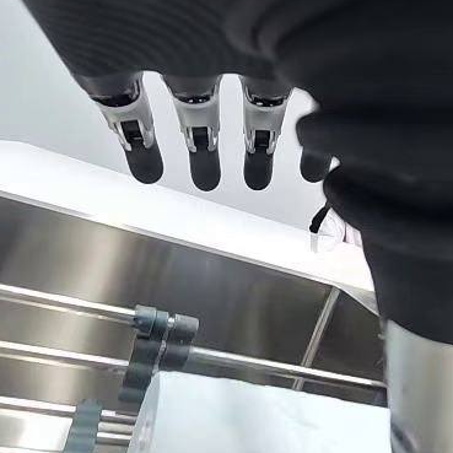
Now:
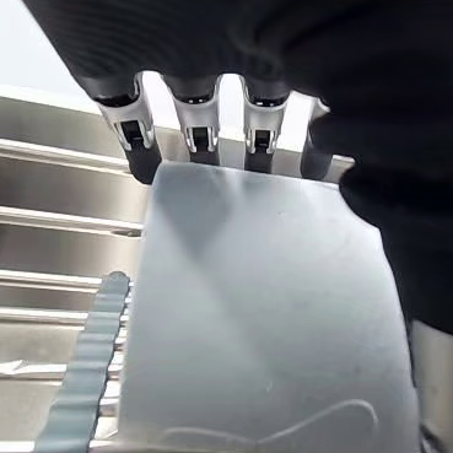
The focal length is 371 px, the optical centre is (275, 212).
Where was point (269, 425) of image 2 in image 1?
out of view
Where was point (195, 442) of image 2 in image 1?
out of view
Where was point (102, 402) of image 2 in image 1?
out of view
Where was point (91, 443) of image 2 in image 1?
out of view
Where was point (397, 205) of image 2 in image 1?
on the gripper
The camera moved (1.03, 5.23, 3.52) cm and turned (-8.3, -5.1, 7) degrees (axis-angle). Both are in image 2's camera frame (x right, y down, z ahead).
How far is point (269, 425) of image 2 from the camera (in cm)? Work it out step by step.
Match in image 1: out of view, so can't triangulate
Depth ≈ 11.0 cm
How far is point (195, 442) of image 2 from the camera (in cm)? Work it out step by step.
Match in image 1: out of view, so can't triangulate
Depth ≈ 10.7 cm
